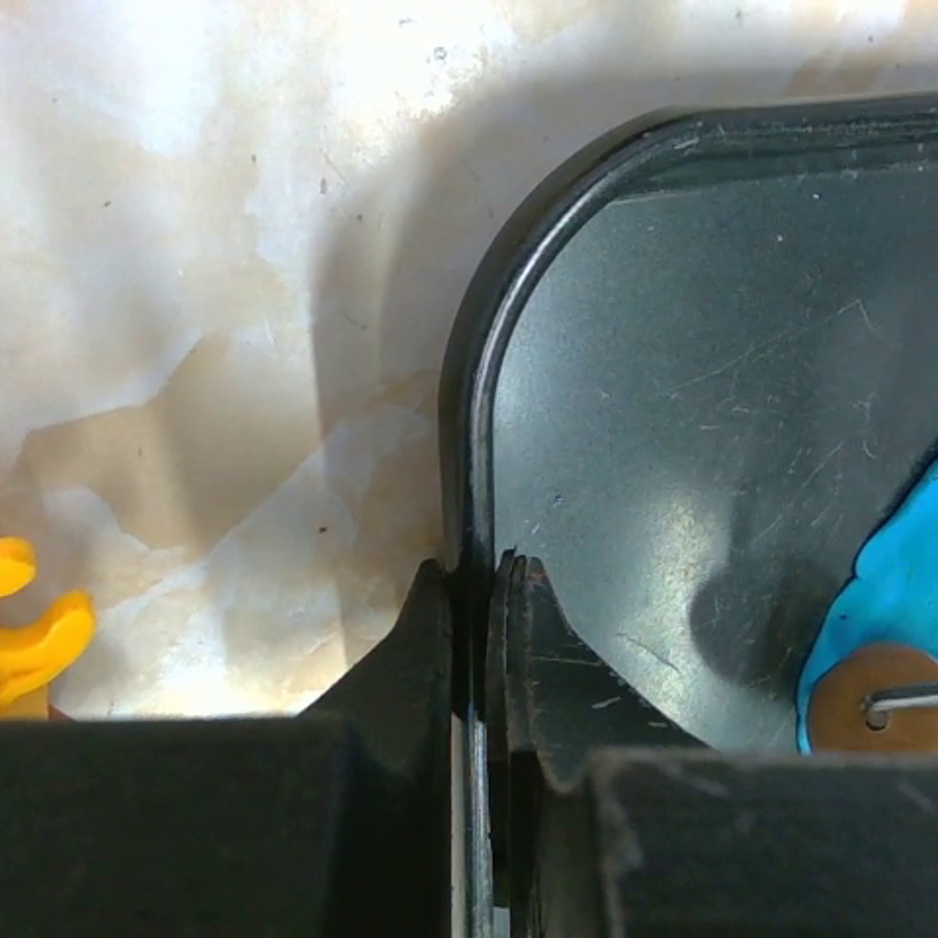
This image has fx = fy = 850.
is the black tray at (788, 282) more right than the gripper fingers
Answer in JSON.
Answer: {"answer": true}
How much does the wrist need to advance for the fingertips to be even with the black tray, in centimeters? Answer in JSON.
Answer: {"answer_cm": 4.6}
